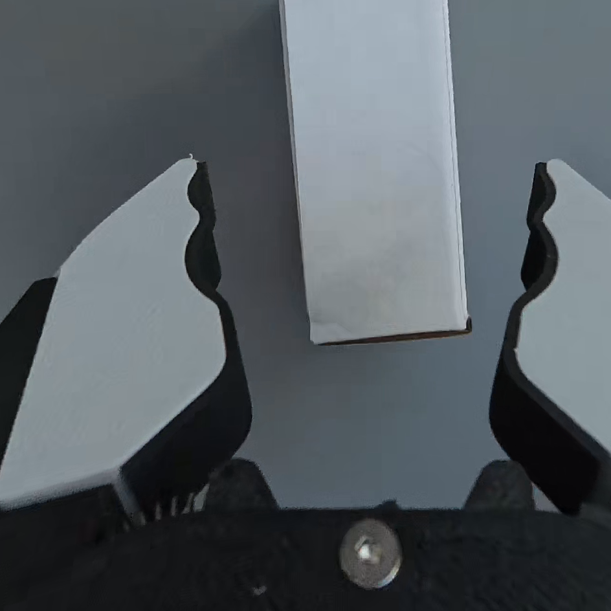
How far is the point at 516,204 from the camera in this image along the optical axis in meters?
0.26

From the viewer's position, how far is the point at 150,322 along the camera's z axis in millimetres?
85

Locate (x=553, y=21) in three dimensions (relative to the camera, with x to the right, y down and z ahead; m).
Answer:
(0.128, -0.146, 0.230)

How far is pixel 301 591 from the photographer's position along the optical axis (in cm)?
5.5

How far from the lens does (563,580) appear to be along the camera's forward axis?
0.05 m

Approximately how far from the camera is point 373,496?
12.12 inches

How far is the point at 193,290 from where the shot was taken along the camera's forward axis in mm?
89

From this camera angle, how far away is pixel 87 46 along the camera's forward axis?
0.26 metres

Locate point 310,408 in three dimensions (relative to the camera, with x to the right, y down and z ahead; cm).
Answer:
(0.5, 4.9, 29.8)

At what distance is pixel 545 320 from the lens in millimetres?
78

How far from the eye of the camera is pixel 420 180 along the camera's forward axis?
0.16m
